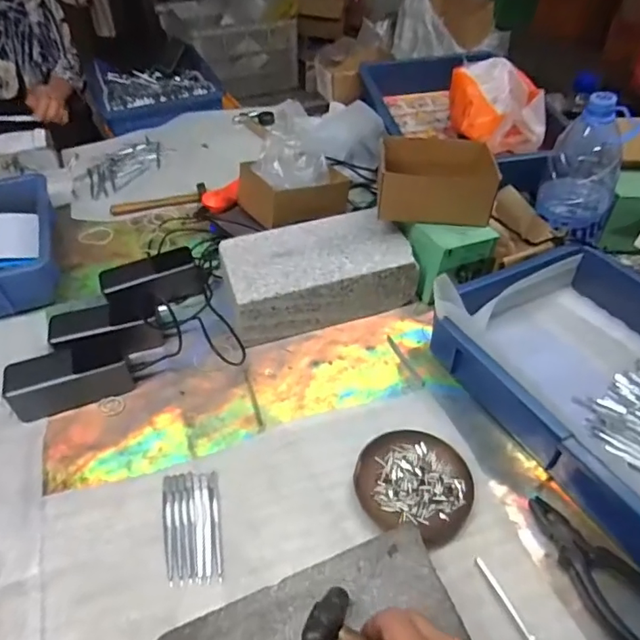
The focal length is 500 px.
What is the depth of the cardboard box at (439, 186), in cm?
67.7
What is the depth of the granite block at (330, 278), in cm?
70.1
